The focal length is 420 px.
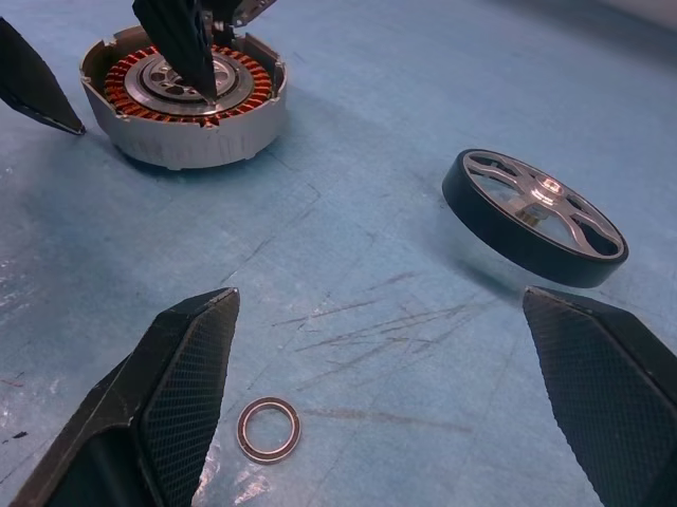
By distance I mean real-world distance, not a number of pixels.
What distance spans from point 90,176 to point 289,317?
0.118m

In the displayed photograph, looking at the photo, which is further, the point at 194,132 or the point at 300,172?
the point at 300,172

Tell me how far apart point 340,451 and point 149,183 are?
148 millimetres

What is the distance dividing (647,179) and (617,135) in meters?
0.046

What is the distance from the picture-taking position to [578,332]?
80mm

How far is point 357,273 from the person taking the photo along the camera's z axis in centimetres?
18.6

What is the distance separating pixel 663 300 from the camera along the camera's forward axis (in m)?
0.209

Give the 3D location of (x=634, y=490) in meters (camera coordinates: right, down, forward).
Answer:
(0.047, 0.038, 0.065)

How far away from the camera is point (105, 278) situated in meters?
0.163

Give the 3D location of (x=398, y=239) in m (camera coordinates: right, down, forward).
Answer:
(0.031, -0.007, 0.203)

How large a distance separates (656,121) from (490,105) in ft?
0.474

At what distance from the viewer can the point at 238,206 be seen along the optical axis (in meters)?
0.198

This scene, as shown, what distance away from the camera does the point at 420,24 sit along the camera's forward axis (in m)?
0.364

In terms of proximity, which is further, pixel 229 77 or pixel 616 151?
pixel 616 151

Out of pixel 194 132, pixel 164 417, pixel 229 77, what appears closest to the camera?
pixel 164 417

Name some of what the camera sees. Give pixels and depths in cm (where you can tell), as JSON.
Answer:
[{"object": "spoked rotor", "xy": [534, 216], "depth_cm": 18.6}, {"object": "motor housing", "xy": [185, 99], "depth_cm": 19.5}, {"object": "washer ring", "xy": [267, 429]}]

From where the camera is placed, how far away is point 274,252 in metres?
0.185

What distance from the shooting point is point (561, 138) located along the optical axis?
28.5cm
